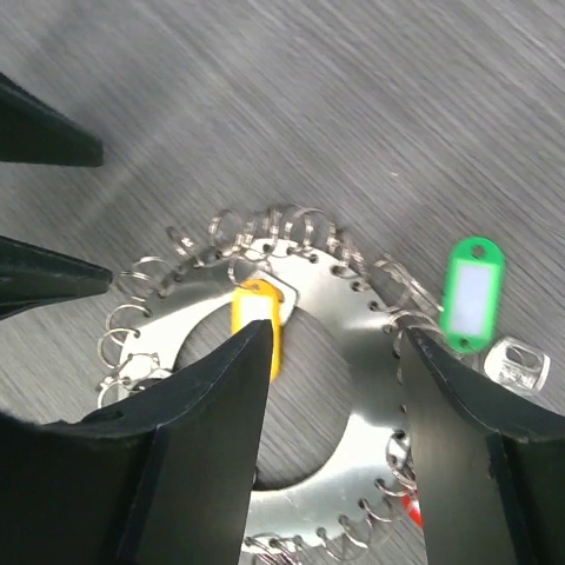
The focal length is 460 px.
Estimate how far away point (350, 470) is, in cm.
19.9
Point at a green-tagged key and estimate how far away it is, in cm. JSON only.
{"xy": [477, 259], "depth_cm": 19.1}
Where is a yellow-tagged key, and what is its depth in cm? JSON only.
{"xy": [254, 299], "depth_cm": 20.2}
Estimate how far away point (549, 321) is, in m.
0.189
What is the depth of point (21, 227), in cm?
23.2
